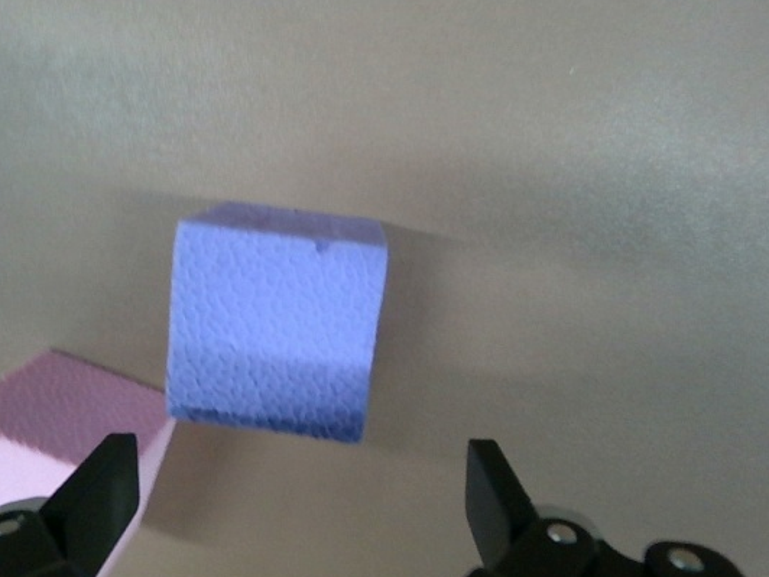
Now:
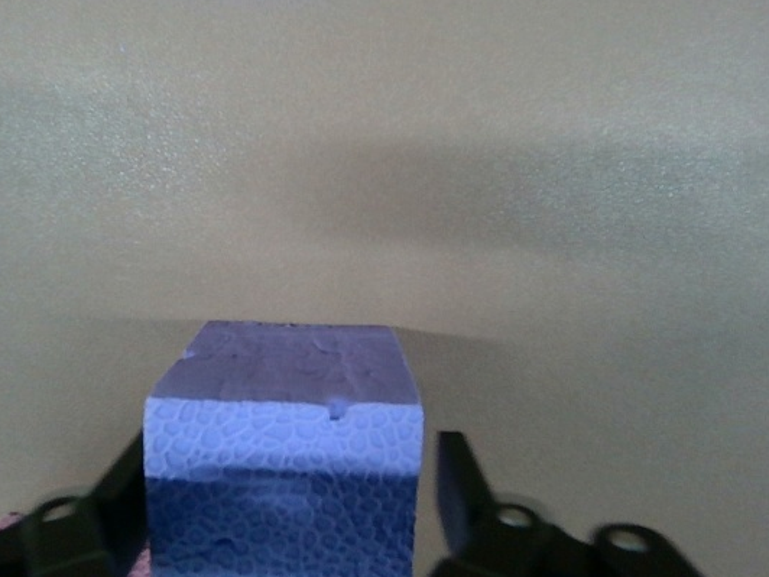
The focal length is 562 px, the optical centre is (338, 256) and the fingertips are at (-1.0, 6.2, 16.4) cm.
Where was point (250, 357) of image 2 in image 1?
[259, 219]
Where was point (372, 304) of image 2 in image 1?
[363, 199]
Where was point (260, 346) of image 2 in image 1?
[268, 216]
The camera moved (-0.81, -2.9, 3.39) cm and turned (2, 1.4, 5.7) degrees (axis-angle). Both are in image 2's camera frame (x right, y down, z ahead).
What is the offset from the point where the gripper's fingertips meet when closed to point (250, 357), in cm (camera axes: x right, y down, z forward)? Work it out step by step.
In image 1: (259, 219)
Lens distortion: small
Without the rotation = (259, 219) rotated by (-2, -1.4, -5.7) degrees = (243, 247)
Parallax in y = 247 - 357 = -110 px
Pixels from centre = 247 - 256 = -9 px
Depth = (focal length * move down - pixels from centre * move ahead) / parallax = (562 * (-2.9) - (-9) * 3.39) / (-110) = (-1629.8 - (-30.51)) / (-110) = -1599.29 / (-110) = 14.5 cm
Right of the camera = (x - centre x) * depth / focal length = (250 - 338) * 14.5 / 562 = -2.3 cm
Down from the camera = (y - centre y) * depth / focal length = (357 - 256) * 14.5 / 562 = 2.6 cm
From the fingertips = (right, down, depth) - fingertips = (-2.3, 2.6, 14.5) - (-1.0, 6.2, 16.4) = (-1.3, -3.6, -1.9) cm
Between the fingers? no
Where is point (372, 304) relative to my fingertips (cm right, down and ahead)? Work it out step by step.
In image 1: (363, 199)
Lens distortion: small
Without the rotation = (363, 199) rotated by (-2, -1.4, -5.7) degrees = (344, 217)
Parallax in y = 217 - 304 = -87 px
Pixels from centre = 217 - 256 = -39 px
Depth = (focal length * move down - pixels from centre * move ahead) / parallax = (562 * (-2.9) - (-39) * 3.39) / (-87) = (-1629.8 - (-132.21)) / (-87) = -1497.59 / (-87) = 17.2 cm
Right of the camera = (x - centre x) * depth / focal length = (372 - 338) * 17.2 / 562 = 1.0 cm
Down from the camera = (y - centre y) * depth / focal length = (304 - 256) * 17.2 / 562 = 1.5 cm
From the fingertips = (right, down, depth) - fingertips = (1.0, 1.5, 17.2) - (-1.0, 6.2, 16.4) = (2.0, -4.7, 0.8) cm
Between the fingers? no
